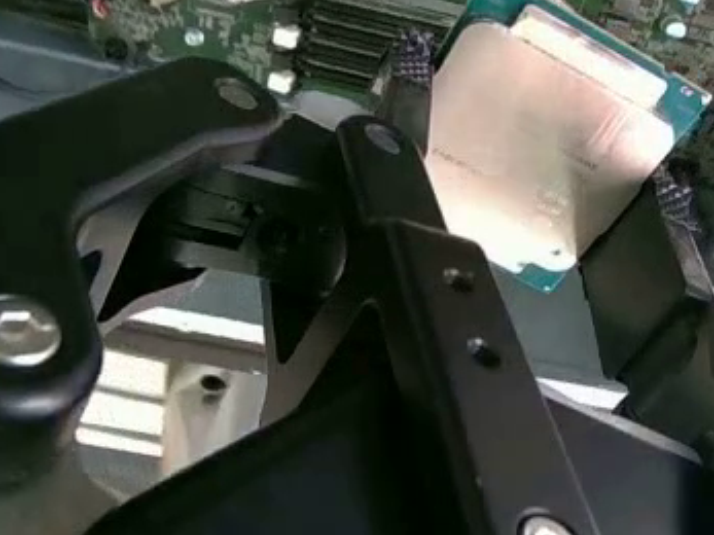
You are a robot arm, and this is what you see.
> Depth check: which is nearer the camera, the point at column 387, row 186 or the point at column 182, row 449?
the point at column 387, row 186
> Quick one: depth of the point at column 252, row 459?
6.8 cm
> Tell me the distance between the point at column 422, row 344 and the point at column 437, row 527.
1.7 cm
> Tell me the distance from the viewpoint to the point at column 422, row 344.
7.7 cm
